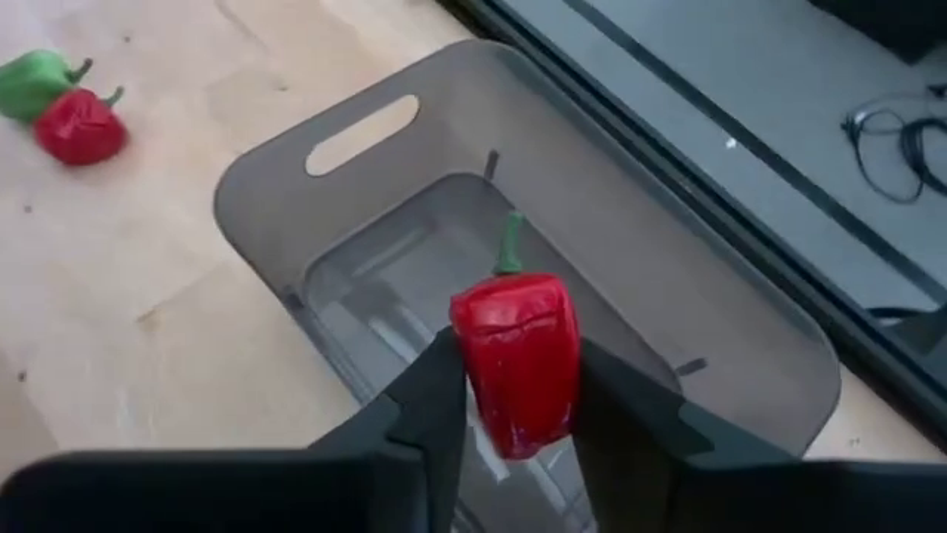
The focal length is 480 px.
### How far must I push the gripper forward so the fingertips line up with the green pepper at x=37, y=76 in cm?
15.5

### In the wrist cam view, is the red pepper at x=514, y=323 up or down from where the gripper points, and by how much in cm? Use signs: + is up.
1.5

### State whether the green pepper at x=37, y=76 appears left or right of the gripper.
left

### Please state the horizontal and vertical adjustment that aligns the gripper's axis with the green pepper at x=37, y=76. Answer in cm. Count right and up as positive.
(-22.6, 6.2)

